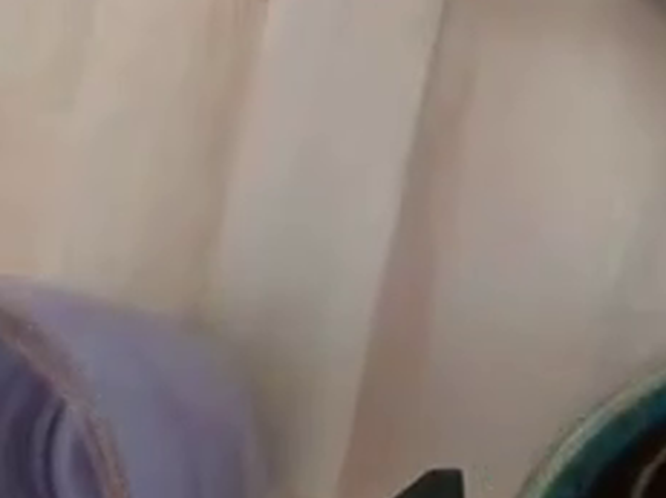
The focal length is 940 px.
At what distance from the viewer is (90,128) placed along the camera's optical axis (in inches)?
10.77

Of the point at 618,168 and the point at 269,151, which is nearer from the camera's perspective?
the point at 618,168

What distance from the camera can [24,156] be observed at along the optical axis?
0.912ft

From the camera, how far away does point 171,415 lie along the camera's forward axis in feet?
0.594

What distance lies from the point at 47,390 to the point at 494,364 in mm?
110

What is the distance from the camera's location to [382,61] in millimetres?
253

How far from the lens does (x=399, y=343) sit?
24.5 cm

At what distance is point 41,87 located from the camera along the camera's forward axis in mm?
278

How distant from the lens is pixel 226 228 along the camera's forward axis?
261mm

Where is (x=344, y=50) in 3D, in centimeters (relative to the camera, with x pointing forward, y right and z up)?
(25.6, 0.5, 5.2)

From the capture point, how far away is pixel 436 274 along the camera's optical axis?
0.244 metres

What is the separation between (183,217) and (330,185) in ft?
0.133

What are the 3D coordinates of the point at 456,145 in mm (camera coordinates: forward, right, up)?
(246, 33, 27)

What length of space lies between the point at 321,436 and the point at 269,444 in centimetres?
1.4

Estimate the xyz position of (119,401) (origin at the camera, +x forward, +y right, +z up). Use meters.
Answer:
(0.165, -0.034, -0.026)

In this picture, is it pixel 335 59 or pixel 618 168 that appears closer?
pixel 618 168

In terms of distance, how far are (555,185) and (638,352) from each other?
0.158 feet

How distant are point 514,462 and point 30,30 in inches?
6.88

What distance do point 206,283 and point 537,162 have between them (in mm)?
93

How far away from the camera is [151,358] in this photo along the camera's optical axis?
0.621 feet
